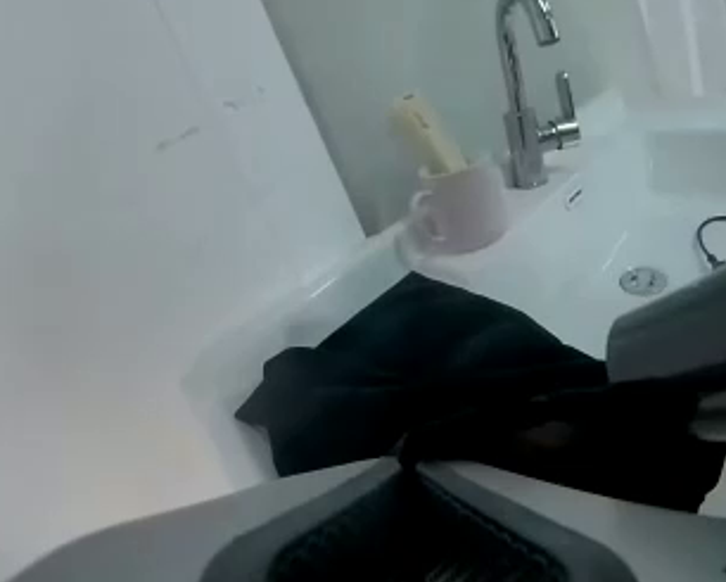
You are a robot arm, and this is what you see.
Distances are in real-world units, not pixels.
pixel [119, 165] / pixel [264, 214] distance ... 0.138 m
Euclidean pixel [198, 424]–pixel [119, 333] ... 0.114 m
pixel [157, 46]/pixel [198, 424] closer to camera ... pixel [157, 46]
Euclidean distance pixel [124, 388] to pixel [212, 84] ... 0.292 m
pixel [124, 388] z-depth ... 0.307 m
